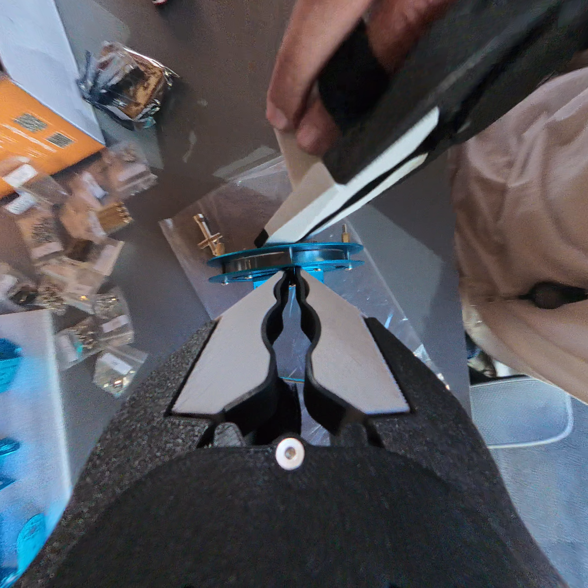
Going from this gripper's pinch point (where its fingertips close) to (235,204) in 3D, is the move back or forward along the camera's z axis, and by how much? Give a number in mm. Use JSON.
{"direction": "forward", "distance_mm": 110}

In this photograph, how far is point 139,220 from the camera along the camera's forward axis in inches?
10.69

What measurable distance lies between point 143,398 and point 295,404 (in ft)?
0.697

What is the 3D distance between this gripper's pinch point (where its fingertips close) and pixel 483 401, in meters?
0.375

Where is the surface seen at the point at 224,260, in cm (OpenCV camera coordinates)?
(-4.3, -2.1, 15.4)

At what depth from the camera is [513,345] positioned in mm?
324

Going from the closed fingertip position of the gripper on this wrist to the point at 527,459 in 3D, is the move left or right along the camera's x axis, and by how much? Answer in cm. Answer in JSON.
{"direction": "right", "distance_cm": 90.1}

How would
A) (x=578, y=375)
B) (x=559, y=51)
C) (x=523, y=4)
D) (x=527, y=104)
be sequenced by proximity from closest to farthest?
1. (x=523, y=4)
2. (x=559, y=51)
3. (x=578, y=375)
4. (x=527, y=104)

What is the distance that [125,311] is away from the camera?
27.1 centimetres

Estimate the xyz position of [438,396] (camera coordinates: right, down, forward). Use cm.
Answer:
(3.9, 2.8, 6.7)

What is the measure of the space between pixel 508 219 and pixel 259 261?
320mm

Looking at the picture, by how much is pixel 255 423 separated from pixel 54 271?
334mm

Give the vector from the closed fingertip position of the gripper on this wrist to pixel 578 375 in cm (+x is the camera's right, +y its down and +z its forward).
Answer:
(30.4, 10.1, 11.1)

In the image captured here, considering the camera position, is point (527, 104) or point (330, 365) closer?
point (330, 365)

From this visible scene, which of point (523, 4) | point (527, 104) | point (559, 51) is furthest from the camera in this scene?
point (527, 104)

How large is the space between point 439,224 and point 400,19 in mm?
202

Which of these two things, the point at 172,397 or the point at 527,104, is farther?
the point at 527,104

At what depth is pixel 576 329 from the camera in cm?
25.9

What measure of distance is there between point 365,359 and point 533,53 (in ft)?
0.352

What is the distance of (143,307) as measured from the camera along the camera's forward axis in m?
0.271

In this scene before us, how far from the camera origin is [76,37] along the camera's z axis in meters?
0.278

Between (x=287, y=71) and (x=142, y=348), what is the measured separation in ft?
0.920

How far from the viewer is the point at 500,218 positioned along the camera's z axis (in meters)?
0.300

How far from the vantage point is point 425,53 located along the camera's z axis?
72mm

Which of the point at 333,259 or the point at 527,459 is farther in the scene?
the point at 527,459

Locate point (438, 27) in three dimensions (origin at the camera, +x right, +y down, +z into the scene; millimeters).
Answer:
(40, -75, 69)

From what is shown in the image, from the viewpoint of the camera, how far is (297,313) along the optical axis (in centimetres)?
25.7
